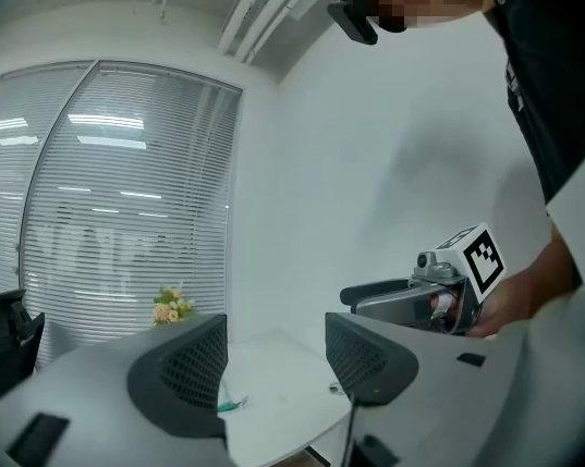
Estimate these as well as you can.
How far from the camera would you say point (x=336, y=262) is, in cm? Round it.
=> 68 cm
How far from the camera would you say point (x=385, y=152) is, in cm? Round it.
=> 54 cm
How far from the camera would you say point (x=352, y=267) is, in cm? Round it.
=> 62 cm
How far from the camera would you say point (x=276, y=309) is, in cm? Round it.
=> 94 cm
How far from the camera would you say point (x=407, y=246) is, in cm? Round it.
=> 46 cm
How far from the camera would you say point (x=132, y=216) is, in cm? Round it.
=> 58 cm
